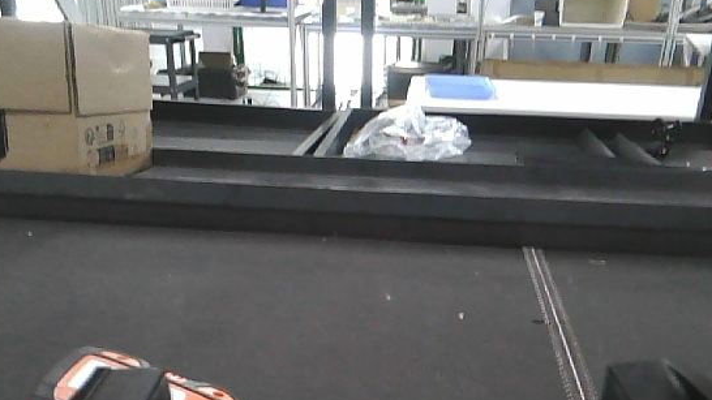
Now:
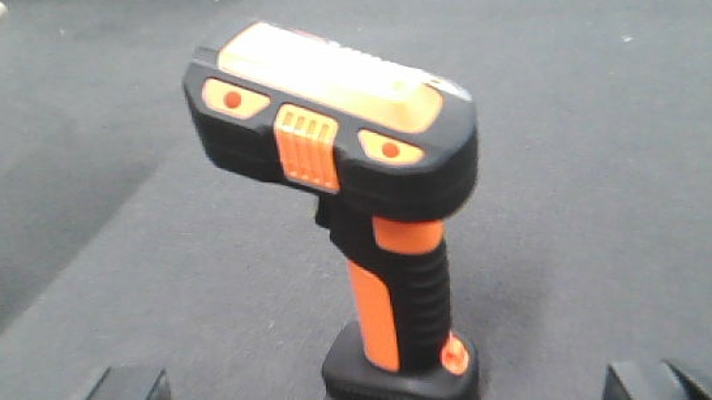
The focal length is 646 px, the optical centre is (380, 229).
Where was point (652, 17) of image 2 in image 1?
[407, 279]
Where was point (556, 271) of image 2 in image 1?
out of view
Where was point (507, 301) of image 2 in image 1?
out of view
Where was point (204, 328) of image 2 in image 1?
out of view
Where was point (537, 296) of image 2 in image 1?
out of view
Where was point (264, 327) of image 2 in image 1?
out of view
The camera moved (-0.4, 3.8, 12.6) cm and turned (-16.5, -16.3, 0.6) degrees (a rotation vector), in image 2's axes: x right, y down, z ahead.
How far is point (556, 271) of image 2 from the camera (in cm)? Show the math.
In image 1: out of view, so can't triangulate
Depth by eye ~ 38.9 cm
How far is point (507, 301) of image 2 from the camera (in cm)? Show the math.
In image 1: out of view, so can't triangulate
Depth by eye ~ 37.4 cm
